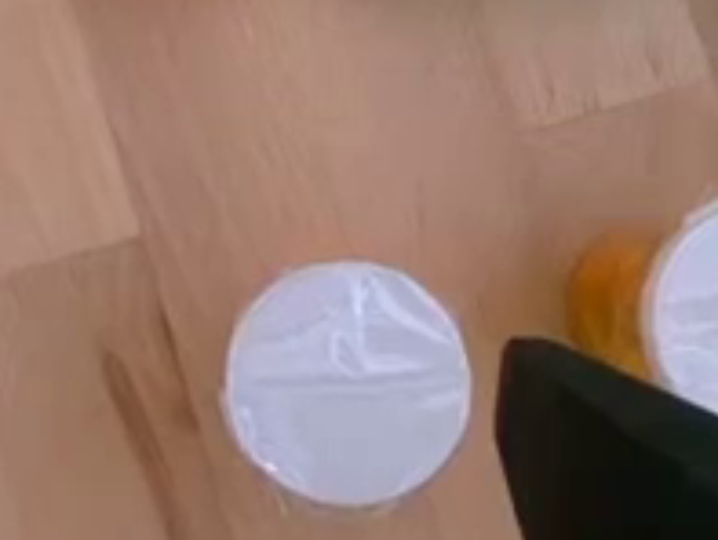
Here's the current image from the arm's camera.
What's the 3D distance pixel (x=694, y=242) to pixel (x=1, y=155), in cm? 15.5cm
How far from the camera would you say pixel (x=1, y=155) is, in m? 0.274m
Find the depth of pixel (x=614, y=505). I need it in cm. 9.3cm
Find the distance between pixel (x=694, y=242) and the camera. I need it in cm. 22.4cm
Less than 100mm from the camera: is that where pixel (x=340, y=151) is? no
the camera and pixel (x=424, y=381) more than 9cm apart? yes
